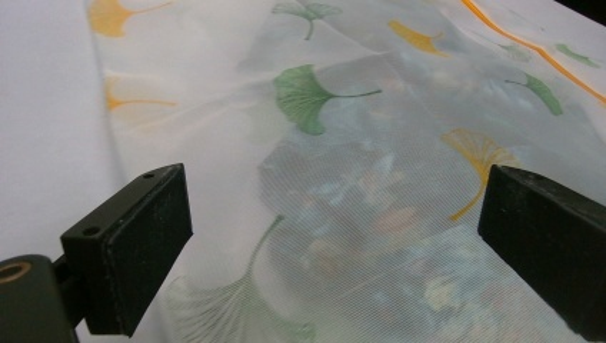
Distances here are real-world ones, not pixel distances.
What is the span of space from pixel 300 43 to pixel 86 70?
13.7 centimetres

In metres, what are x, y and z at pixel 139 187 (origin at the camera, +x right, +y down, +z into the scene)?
(-0.040, 0.004, 0.076)

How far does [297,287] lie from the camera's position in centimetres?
12.1

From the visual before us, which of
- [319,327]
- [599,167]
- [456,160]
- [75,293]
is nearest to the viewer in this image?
[75,293]

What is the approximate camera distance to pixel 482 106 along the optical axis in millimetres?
198

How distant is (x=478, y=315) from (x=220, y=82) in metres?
0.176

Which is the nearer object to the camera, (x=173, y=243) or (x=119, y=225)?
(x=119, y=225)

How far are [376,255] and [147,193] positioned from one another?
96mm

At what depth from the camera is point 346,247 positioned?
13.3 centimetres

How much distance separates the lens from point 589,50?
1.276 feet

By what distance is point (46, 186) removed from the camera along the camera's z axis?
13.6cm

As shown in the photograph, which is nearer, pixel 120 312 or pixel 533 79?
pixel 120 312

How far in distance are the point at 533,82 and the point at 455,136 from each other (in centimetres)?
15.7

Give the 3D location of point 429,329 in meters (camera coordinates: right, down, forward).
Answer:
(0.049, 0.061, 0.118)

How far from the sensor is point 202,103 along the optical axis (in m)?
0.175

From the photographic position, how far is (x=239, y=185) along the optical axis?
14.4 centimetres

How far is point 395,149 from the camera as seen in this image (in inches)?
6.51

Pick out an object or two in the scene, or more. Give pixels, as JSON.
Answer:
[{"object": "mesh", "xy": [343, 207]}]
